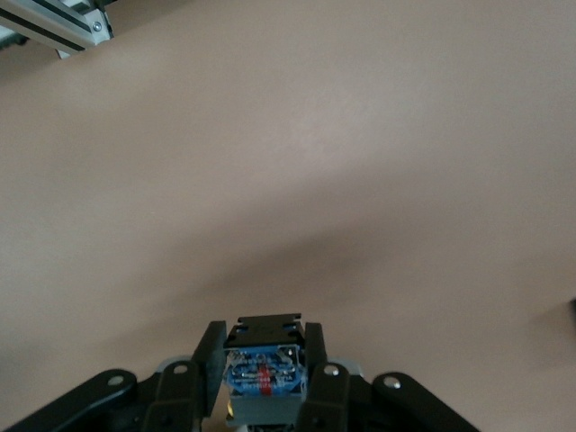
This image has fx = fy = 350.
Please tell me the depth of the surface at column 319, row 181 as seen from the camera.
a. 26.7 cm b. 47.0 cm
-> b.
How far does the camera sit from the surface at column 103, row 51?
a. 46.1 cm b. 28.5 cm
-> a.
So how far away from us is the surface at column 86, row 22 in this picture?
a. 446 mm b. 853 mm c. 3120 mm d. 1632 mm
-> a.
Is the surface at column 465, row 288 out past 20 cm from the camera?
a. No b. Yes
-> b.
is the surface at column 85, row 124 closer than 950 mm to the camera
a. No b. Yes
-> b.
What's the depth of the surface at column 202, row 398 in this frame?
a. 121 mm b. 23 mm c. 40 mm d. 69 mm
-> a.
